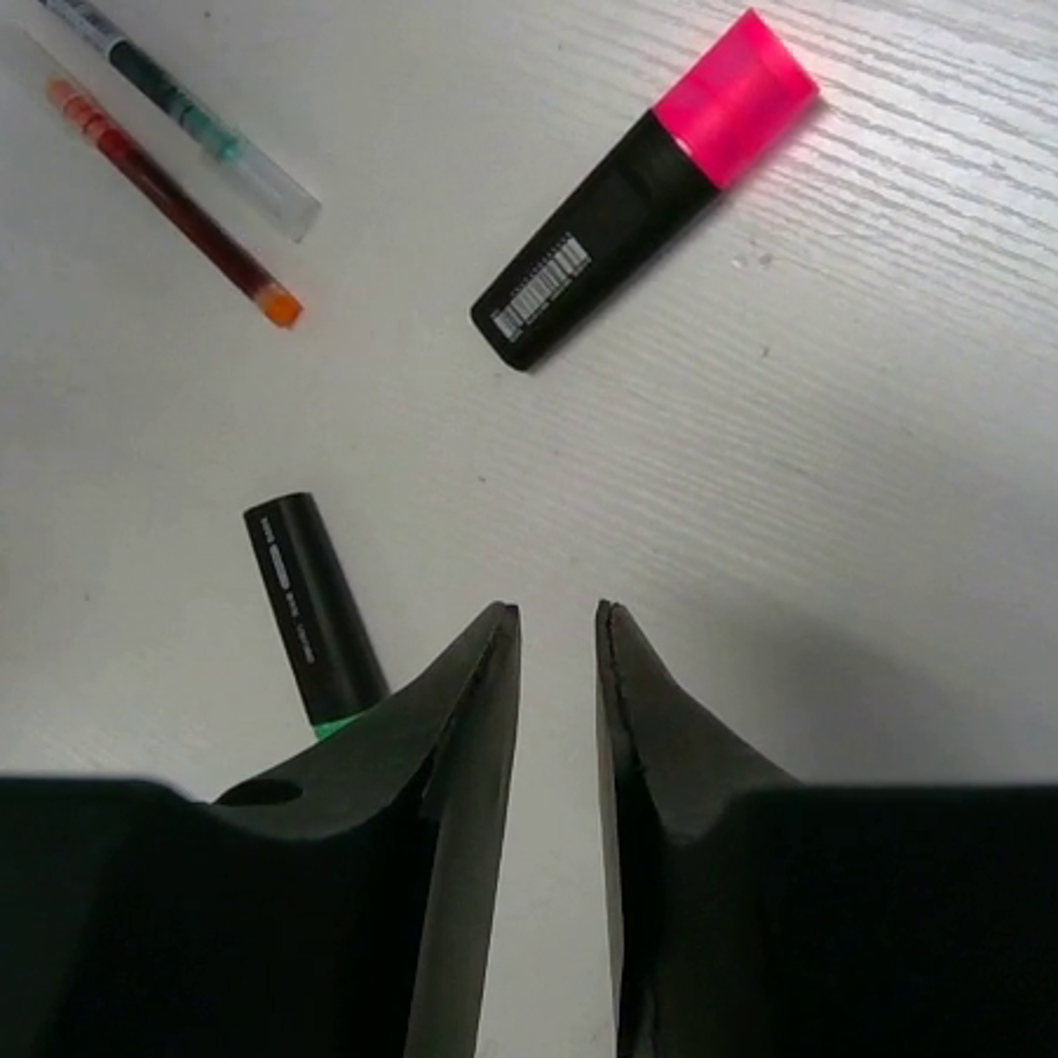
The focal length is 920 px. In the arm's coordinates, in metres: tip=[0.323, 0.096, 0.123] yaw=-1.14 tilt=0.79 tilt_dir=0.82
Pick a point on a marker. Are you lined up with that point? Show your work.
Marker: pixel (66, 95)
Going straight down, the gripper lands at: (716, 518)
Offset right in the image ≈ -0.214 m
Offset up in the image ≈ 0.125 m
Image right, in the arm's axes = (cos(yaw), sin(yaw)) = (cos(-1.14), sin(-1.14)) = (0.418, -0.909)
Image up, in the arm's axes = (-sin(yaw), cos(yaw)) = (0.909, 0.418)
Move = offset right × image right + offset up × image up = -0.214 × (0.418, -0.909) + 0.125 × (0.909, 0.418) = (0.024, 0.247) m
New position = tip + move = (0.323, 0.096) + (0.024, 0.247) = (0.347, 0.343) m
Distance to move = √(0.024² + 0.247²) = 0.248 m
Lined up (within 0.02 m)? 0.248 ≥ 0.02, so no
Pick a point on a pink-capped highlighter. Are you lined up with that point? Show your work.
Pink-capped highlighter: pixel (744, 90)
Going straight down, the gripper lands at: (716, 518)
Offset right in the image ≈ 0.008 m
Offset up in the image ≈ 0.105 m
Image right, in the arm's axes = (cos(yaw), sin(yaw)) = (cos(-1.14), sin(-1.14)) = (0.418, -0.909)
Image up, in the arm's axes = (-sin(yaw), cos(yaw)) = (0.909, 0.418)
Move = offset right × image right + offset up × image up = 0.008 × (0.418, -0.909) + 0.105 × (0.909, 0.418) = (0.099, 0.037) m
New position = tip + move = (0.323, 0.096) + (0.099, 0.037) = (0.422, 0.133) m
Distance to move = √(0.099² + 0.037²) = 0.106 m
Lined up (within 0.02 m)? 0.106 ≥ 0.02, so no
